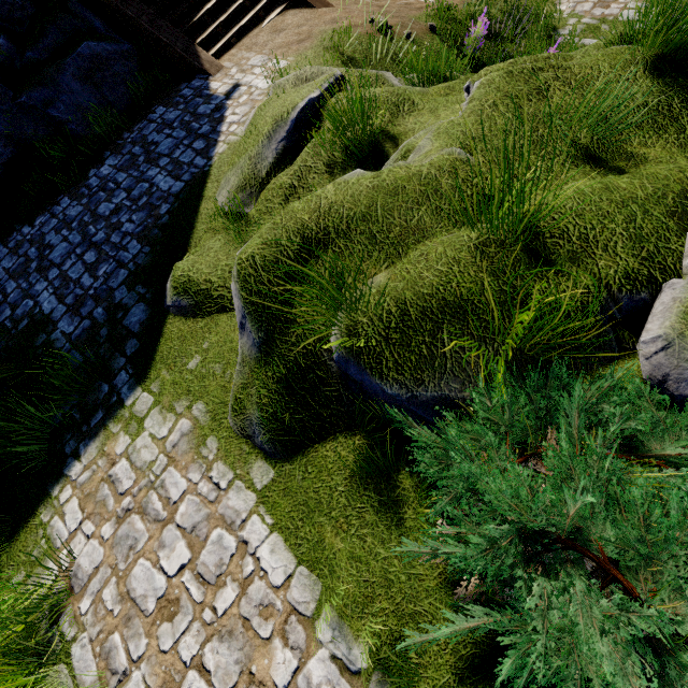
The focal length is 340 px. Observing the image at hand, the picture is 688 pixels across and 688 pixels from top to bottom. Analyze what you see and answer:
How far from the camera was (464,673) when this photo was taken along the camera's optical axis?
2.11 m

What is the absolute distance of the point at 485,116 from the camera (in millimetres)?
3471

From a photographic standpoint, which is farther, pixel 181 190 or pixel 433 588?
pixel 181 190

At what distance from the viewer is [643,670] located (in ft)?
5.19

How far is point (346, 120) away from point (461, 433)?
4.13 m

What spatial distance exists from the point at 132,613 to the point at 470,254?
416 cm

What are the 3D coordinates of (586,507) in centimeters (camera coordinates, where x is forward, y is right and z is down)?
(178, 125, 85)

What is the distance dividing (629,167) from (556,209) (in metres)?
0.97

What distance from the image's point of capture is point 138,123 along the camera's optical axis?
7.41 m

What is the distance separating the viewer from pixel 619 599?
162 centimetres

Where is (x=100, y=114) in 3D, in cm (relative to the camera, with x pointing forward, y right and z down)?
(730, -517, -487)

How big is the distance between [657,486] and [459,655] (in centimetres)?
157

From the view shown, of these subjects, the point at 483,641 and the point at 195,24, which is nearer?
the point at 483,641

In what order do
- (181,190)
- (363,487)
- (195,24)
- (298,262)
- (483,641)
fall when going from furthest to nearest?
(195,24) → (181,190) → (298,262) → (363,487) → (483,641)

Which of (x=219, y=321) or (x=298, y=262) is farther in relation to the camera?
(x=219, y=321)

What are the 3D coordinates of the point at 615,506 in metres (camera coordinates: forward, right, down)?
(1.79, 1.41, 0.85)

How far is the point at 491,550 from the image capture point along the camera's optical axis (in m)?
1.69

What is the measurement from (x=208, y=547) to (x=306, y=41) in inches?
364

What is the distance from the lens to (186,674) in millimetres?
2617

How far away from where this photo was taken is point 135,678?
2727mm

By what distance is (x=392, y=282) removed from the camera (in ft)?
9.25

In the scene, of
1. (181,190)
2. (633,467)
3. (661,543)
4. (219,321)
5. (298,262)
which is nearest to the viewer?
(661,543)

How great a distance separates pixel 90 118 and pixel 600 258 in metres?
9.31
